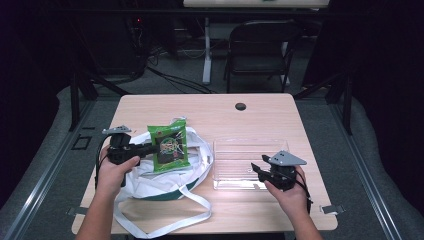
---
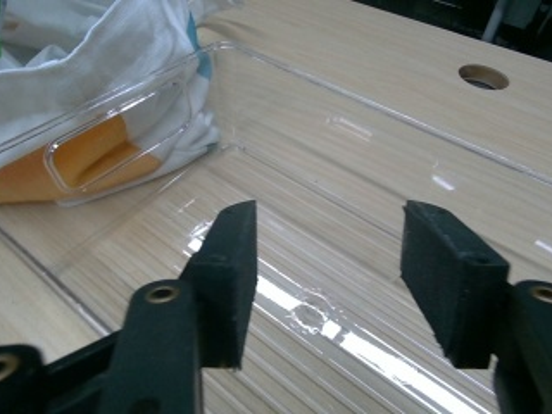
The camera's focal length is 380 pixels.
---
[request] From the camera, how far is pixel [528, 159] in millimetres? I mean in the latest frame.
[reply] It's about 279 millimetres away.
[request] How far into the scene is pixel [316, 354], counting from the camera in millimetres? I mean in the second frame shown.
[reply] I'd estimate 181 millimetres.
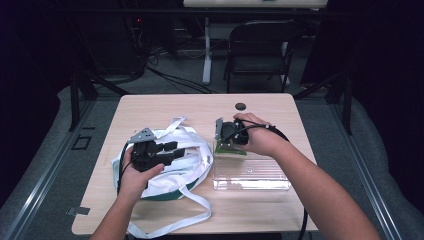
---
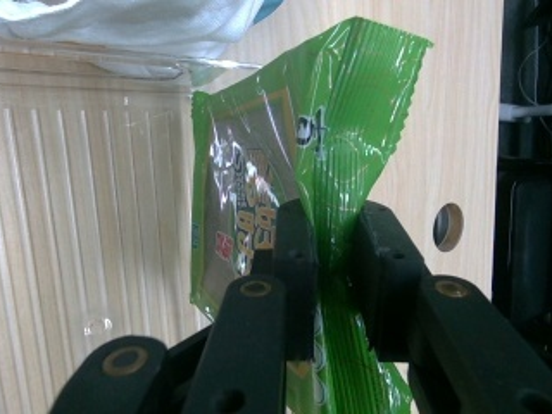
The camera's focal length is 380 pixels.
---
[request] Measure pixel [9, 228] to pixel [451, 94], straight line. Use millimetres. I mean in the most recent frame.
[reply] About 350 millimetres apart.
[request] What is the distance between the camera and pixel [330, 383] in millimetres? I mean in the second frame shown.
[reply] About 172 millimetres.
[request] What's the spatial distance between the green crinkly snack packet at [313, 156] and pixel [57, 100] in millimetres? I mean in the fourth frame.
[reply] I get 166 millimetres.
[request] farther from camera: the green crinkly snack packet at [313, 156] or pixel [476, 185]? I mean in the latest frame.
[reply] It would be pixel [476, 185].
